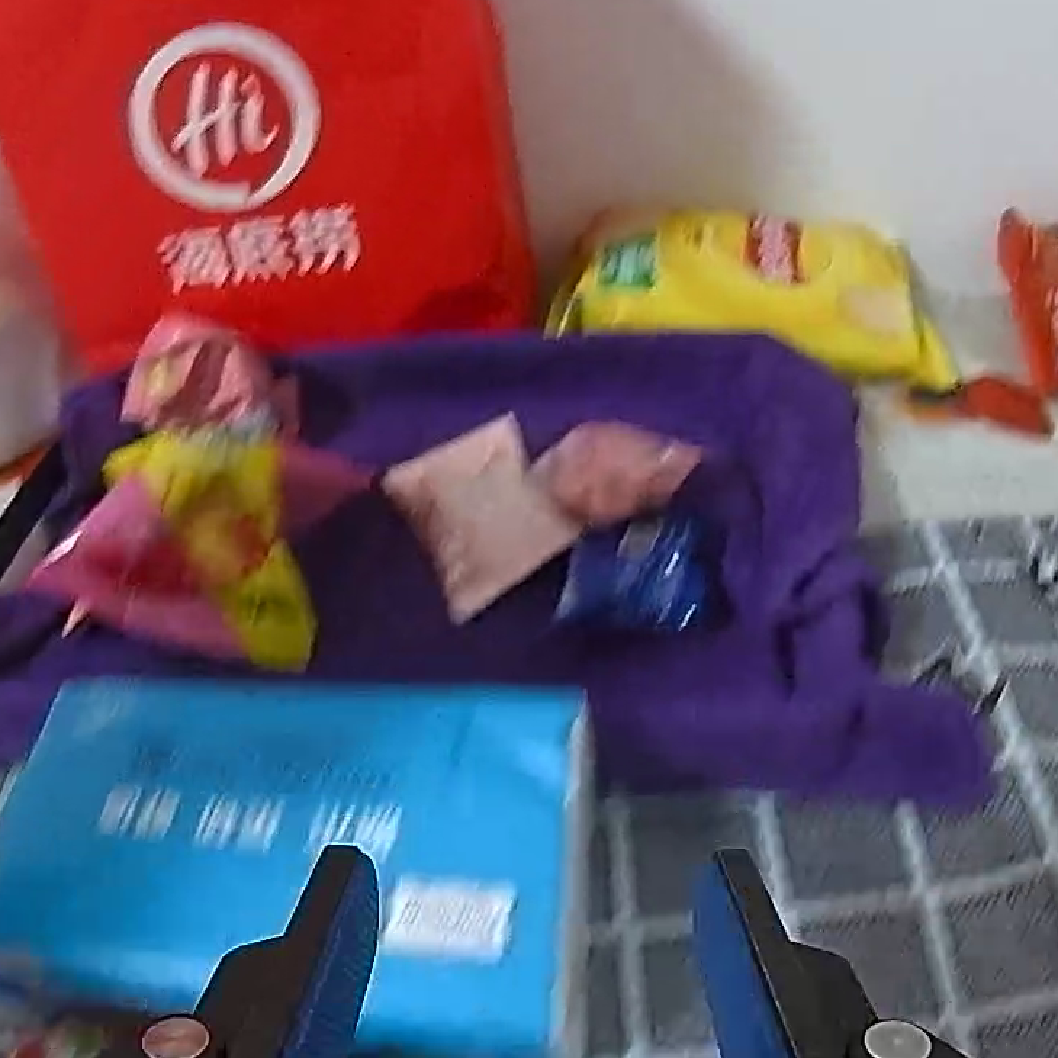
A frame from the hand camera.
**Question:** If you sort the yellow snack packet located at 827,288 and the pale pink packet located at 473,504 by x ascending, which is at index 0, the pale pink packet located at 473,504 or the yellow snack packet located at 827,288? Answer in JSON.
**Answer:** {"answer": "the pale pink packet"}

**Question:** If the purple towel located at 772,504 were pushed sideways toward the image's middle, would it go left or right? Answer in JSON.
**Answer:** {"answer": "left"}

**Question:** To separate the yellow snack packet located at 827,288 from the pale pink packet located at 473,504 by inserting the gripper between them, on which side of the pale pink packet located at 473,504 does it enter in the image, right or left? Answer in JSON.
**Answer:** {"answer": "right"}

